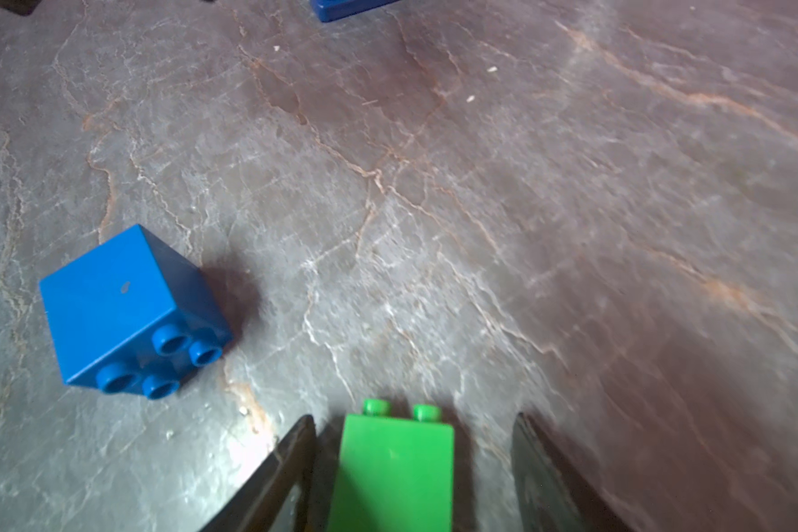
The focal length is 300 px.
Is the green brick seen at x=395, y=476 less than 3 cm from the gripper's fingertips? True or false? True.
